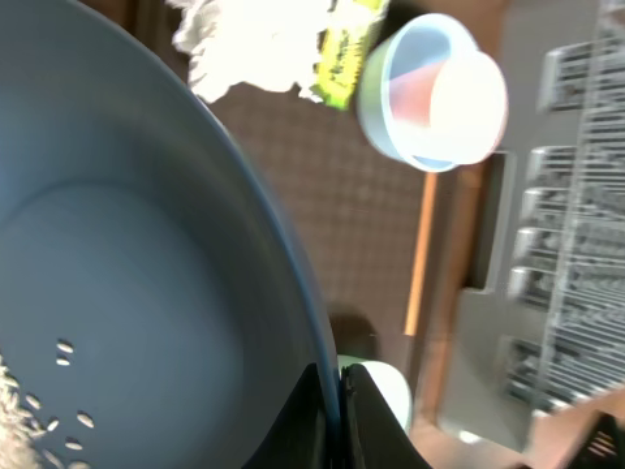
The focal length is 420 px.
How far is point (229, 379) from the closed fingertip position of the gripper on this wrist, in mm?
42

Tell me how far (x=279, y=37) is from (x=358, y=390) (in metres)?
0.25

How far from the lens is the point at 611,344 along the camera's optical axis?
0.61m

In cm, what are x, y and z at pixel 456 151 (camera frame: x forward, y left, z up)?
(29.6, -10.2, 5.9)

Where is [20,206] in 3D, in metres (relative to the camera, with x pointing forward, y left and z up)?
(0.143, 0.097, 0.009)

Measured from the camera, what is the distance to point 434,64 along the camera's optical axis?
0.28 m

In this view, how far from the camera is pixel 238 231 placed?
0.11m

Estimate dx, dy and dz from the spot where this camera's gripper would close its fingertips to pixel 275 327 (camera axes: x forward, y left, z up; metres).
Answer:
(0.018, 0.013, 0.009)

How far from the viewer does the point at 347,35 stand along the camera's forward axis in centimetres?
31.0

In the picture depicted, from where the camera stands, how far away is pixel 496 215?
433 mm

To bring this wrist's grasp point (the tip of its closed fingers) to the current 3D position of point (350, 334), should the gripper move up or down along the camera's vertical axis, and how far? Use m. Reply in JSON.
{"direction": "down", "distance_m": 0.055}

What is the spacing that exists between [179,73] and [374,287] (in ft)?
0.77

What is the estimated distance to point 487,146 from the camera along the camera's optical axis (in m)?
0.31

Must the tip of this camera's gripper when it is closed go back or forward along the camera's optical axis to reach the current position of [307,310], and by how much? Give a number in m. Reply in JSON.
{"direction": "back", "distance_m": 0.017}

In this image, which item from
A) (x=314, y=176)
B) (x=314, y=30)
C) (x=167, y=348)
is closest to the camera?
(x=167, y=348)

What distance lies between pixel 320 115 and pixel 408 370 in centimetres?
26.8

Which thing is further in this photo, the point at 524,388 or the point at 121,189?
the point at 524,388

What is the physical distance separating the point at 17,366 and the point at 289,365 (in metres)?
0.10

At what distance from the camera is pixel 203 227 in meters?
0.12

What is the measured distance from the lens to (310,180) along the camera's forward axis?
12.97 inches

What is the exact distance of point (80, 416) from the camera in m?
0.14

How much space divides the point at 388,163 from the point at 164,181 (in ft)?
0.92

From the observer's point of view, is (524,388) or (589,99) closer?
(589,99)

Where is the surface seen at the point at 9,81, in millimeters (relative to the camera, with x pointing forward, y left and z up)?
(122, 85, 43)

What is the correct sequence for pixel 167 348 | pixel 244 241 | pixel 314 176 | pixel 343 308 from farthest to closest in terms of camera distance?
pixel 343 308 → pixel 314 176 → pixel 167 348 → pixel 244 241

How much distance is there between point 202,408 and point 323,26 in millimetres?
256

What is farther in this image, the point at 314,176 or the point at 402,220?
the point at 402,220
